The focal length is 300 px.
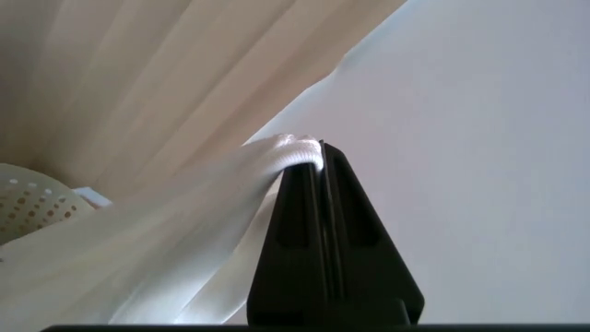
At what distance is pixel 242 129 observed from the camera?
0.995 metres

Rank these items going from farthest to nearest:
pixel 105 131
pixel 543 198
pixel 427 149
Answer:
pixel 105 131
pixel 427 149
pixel 543 198

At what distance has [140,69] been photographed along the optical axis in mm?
730

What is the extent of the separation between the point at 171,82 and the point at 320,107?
16.50 inches

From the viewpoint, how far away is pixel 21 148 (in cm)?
81.3

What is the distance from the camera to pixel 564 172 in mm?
536

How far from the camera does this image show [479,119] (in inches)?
24.73

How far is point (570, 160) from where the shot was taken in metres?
0.534

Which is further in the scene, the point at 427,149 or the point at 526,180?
the point at 427,149

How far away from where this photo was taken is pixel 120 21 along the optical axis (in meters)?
0.626

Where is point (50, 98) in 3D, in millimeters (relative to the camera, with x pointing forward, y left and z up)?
(717, 591, 162)

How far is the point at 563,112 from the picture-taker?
0.550 m

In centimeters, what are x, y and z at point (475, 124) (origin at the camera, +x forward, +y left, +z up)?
(63.0, -38.8, 8.5)

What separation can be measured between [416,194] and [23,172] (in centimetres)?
90.3

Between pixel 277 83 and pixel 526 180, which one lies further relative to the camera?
pixel 277 83

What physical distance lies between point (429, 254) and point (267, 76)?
0.624 m

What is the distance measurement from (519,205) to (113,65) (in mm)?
921

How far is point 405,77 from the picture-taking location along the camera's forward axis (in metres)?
0.754

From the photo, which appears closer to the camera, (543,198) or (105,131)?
(543,198)

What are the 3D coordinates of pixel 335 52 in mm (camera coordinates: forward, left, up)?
(849, -120, 321)

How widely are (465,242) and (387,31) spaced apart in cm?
57.6

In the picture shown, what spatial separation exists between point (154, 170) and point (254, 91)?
0.478 meters

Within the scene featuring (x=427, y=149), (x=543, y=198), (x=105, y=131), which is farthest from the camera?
(x=105, y=131)
